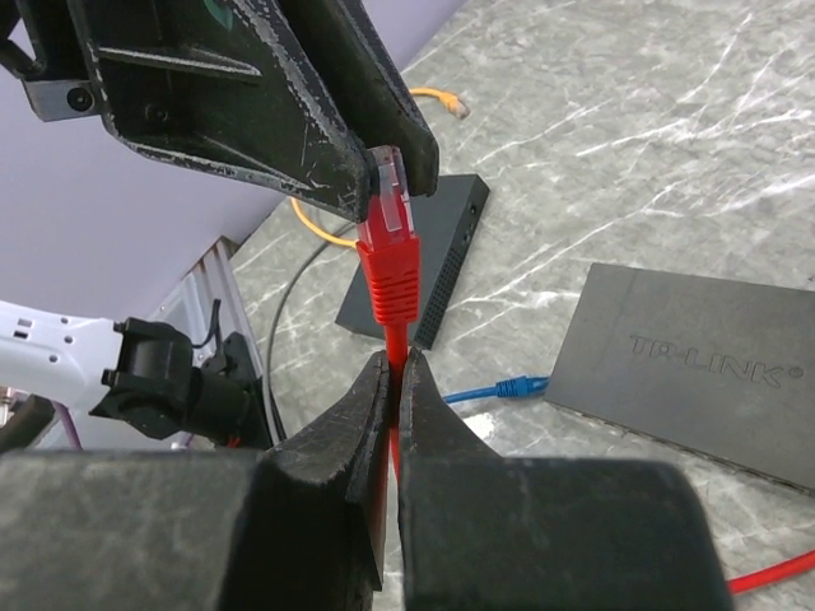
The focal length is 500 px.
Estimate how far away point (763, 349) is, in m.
0.261
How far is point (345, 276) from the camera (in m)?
0.525
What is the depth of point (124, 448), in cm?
62.4
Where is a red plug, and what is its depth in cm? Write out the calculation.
Position in the image: (390, 242)
Edges: (364, 269), (419, 257)
Apparent size = sqrt((419 - 364)^2 + (269 - 257)^2) = 56 px
Actual size: about 1.4 cm
Depth = focal length * actual size / apparent size = 500 * 1.4 / 56 = 12.5 cm
